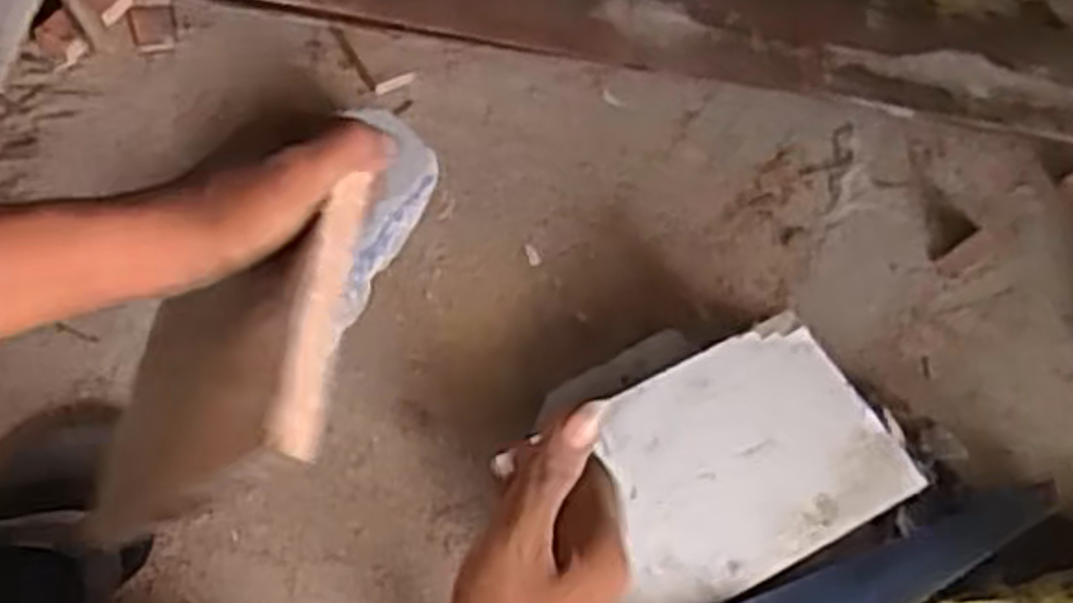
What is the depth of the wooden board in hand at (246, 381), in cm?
54.2
